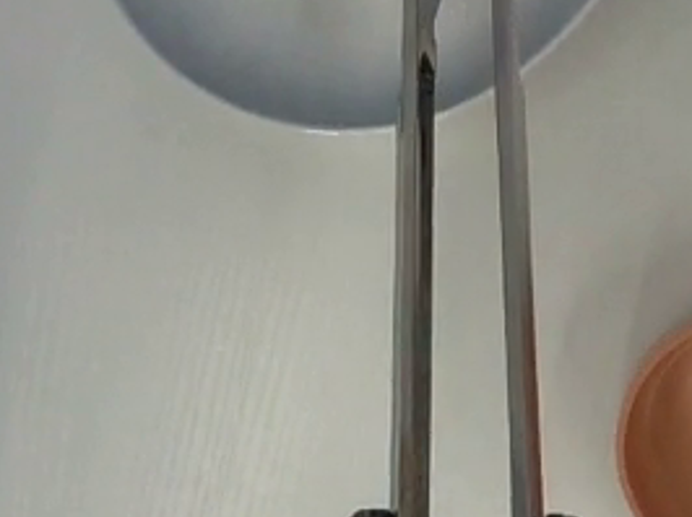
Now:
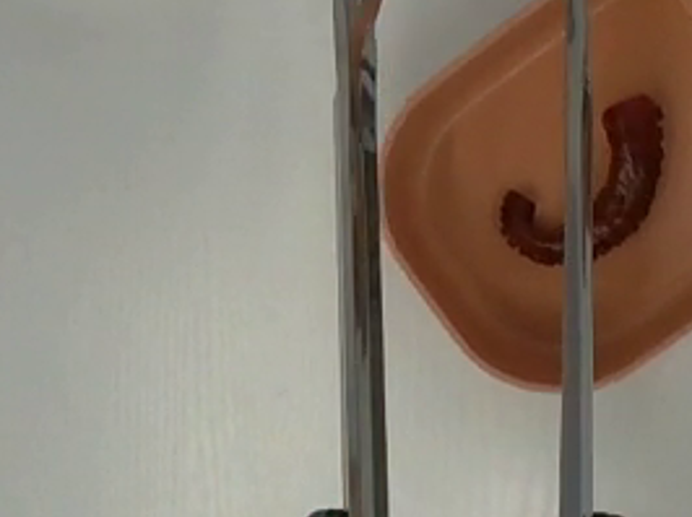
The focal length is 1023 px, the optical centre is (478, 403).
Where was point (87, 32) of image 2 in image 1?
[332, 189]
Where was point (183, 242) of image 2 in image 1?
[386, 414]
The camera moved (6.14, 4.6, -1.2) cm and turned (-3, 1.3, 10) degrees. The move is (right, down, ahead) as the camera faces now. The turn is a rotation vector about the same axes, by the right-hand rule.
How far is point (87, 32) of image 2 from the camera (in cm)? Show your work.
Match in image 1: (332, 189)
Lens distortion: small
Without the rotation = (332, 189) rotated by (3, -1.3, -10) degrees = (266, 163)
Parallax in x = 266 - 87 = 179 px
Pixels from centre = 266 - 478 = -212 px
Depth = (focal length * move right - pixels from centre * move ahead) / parallax = (1023 * 6.14 - (-212) * (-1.2)) / 179 = (6281.22 - 254.4) / 179 = 6026.82 / 179 = 33.7 cm
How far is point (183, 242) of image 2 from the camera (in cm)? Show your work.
Match in image 1: (386, 414)
Lens distortion: small
Without the rotation = (386, 414) rotated by (3, -1.3, -10) degrees = (361, 379)
Parallax in x = 361 - 183 = 178 px
Pixels from centre = 361 - 478 = -117 px
Depth = (focal length * move right - pixels from centre * move ahead) / parallax = (1023 * 6.14 - (-117) * (-1.2)) / 178 = (6281.22 - 140.4) / 178 = 6140.82 / 178 = 34.5 cm
